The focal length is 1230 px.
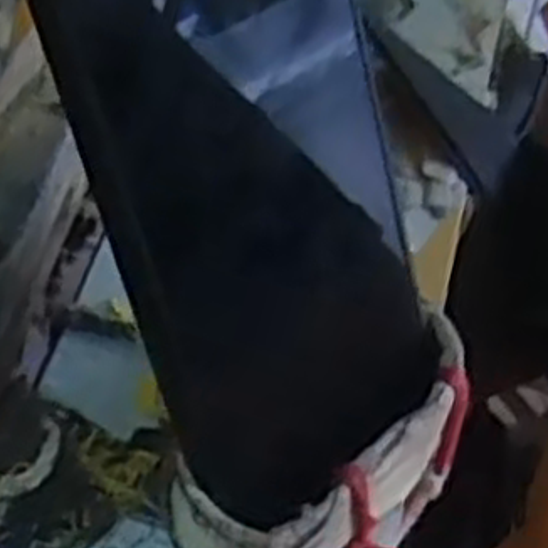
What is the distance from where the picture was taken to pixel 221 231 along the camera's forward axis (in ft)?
0.91

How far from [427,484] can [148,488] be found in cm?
7.9

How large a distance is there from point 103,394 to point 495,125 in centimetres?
17.8

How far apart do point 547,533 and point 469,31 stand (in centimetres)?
21.0

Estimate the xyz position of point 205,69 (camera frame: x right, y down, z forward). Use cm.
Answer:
(-1.5, -4.5, 26.8)

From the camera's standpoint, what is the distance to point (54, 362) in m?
0.35

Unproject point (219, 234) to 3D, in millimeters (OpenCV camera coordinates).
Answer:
(-13, -9, 279)

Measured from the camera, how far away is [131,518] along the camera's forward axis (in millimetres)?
326

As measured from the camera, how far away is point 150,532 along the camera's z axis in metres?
0.33

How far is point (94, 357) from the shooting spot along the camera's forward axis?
1.176ft

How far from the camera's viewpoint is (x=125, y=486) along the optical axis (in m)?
0.33

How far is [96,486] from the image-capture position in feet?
1.09

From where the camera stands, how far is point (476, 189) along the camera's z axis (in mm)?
424

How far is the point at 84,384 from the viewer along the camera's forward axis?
353mm

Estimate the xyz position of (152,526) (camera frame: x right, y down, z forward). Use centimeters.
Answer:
(-3.3, 6.8, 32.6)

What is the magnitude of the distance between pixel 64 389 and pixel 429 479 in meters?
0.11

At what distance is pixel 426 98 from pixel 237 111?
17.1 centimetres
